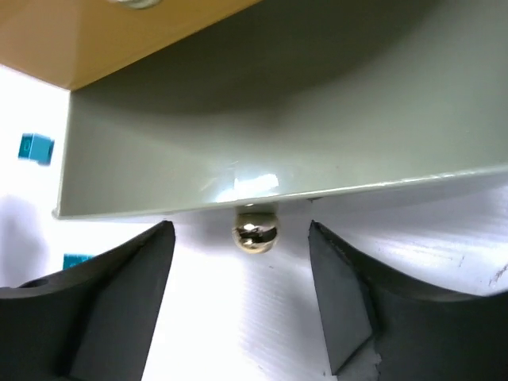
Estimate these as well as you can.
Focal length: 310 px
After a left-right flip of the image, is the cyan lego at (36, 147) to the right or left of the shiny metal knob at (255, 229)?
Answer: right
Starting at the cyan lego at (36, 147) in the picture, which horizontal direction leads away from the shiny metal knob, right or left?
Answer: left
Moving straight at a fixed speed, which of the shiny metal knob or the cyan lego at (36, 147) would take the camera more seconds to touch?
Answer: the cyan lego
When painting this scene from back to front, would the shiny metal knob be painted before the cyan lego at (36, 147)?
Answer: no
If a printer prints this photo starting from its top edge, which of the shiny metal knob or the cyan lego at (36, 147) gets printed first?
Answer: the cyan lego
